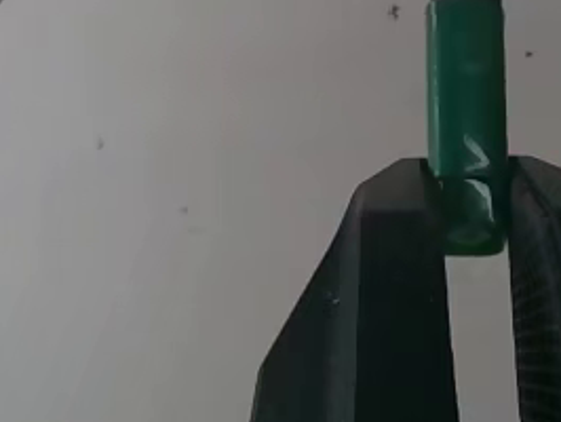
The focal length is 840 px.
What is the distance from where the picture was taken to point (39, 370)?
211 millimetres

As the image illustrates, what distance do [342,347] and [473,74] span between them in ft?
0.142

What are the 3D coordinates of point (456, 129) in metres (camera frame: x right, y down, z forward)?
(0.021, -0.010, 0.096)

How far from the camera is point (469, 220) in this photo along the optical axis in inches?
3.71

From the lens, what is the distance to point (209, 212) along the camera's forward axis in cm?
22.1

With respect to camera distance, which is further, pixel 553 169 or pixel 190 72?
pixel 190 72

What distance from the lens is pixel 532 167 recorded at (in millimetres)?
90

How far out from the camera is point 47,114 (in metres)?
0.279

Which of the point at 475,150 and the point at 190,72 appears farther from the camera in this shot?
the point at 190,72

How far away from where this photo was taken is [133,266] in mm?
220

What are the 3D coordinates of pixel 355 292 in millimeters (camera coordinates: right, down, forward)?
(6, 7, 71)

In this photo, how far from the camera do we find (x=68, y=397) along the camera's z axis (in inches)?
7.97

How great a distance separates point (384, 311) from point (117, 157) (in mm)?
191

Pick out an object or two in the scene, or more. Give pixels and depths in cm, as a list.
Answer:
- cap (467,117): 9.6 cm

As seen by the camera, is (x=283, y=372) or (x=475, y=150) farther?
(x=475, y=150)

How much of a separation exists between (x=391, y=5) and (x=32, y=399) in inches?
5.65

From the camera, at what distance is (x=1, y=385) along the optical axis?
21.3cm

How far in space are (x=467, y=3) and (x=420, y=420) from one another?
58mm
